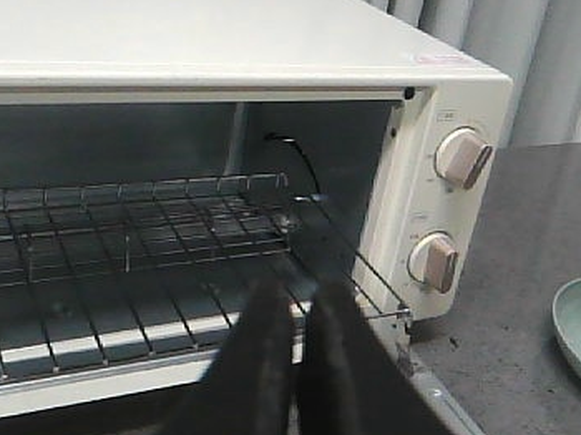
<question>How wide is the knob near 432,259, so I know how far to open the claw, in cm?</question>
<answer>I'd estimate 2.9cm.</answer>
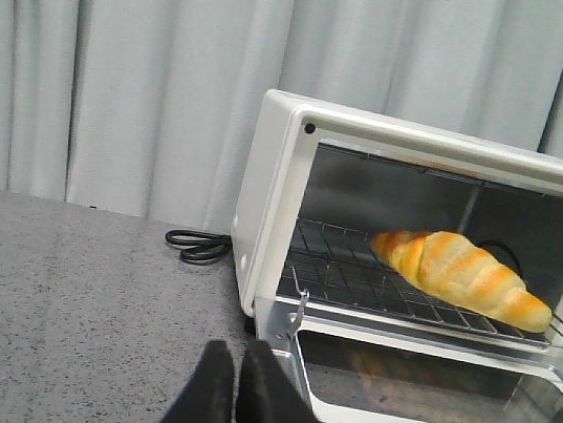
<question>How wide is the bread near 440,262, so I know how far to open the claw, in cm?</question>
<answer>I'd estimate 5.2cm.</answer>
